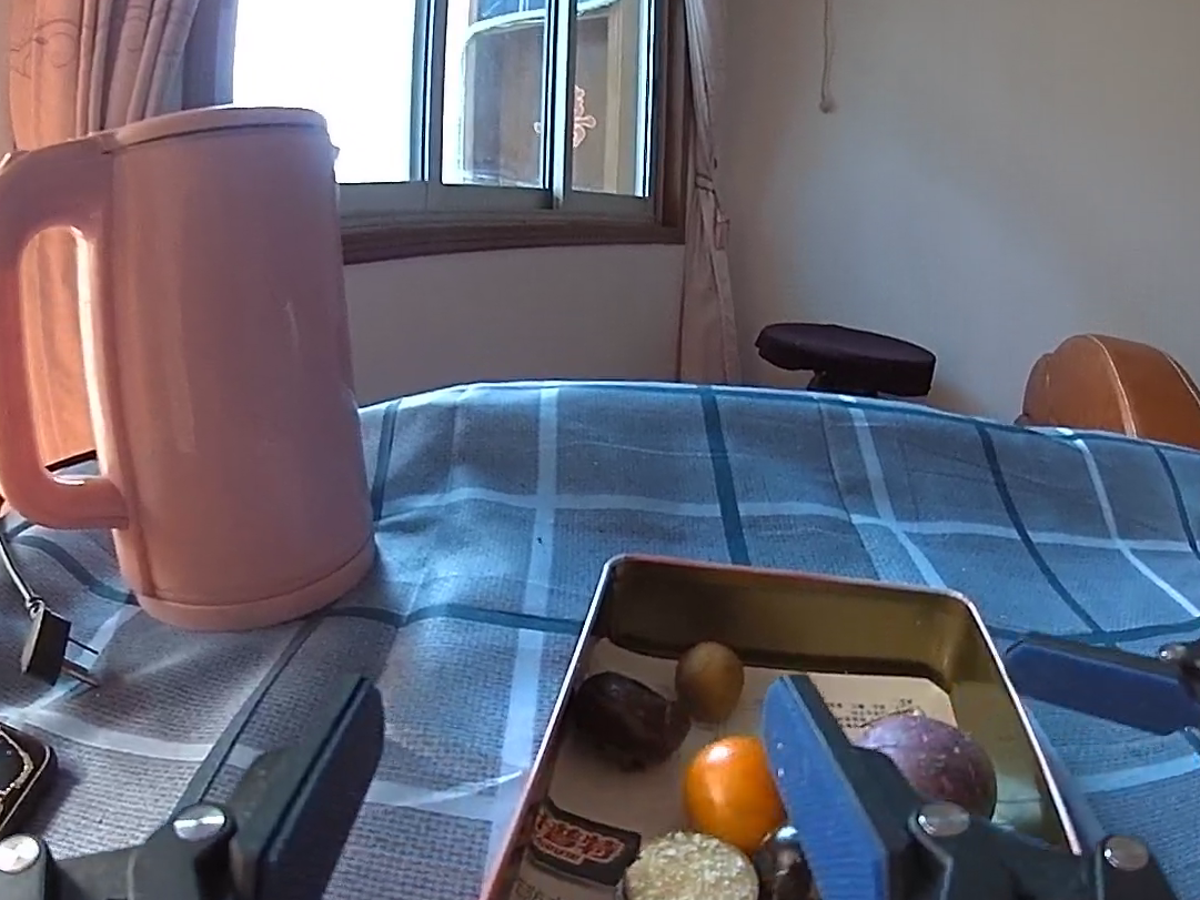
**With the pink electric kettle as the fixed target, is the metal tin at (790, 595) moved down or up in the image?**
up

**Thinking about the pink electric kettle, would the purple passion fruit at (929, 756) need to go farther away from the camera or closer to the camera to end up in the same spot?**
farther

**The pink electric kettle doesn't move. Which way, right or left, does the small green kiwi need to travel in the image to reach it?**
left

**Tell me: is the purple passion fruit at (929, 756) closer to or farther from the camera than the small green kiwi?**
closer

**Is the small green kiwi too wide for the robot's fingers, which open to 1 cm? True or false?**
true

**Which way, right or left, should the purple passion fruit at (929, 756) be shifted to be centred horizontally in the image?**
left

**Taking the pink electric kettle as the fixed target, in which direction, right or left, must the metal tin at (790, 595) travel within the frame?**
left

